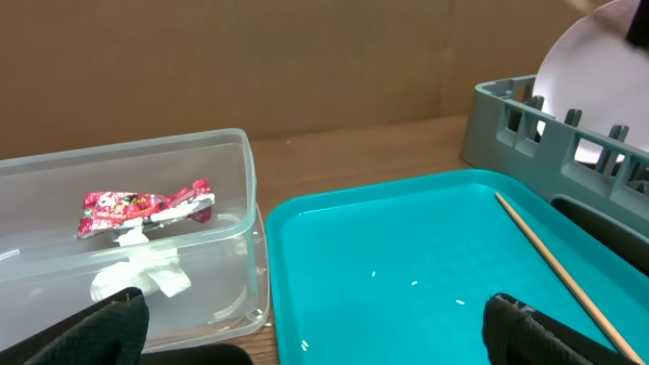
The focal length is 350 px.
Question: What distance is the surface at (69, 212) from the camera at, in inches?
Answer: 15.0 inches

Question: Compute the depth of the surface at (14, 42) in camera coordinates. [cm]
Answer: 48.8 centimetres

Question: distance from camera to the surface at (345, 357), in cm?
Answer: 25.9 centimetres

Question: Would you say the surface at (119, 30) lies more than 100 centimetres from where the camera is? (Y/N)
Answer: N

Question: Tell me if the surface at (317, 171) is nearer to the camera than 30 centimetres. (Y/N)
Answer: N

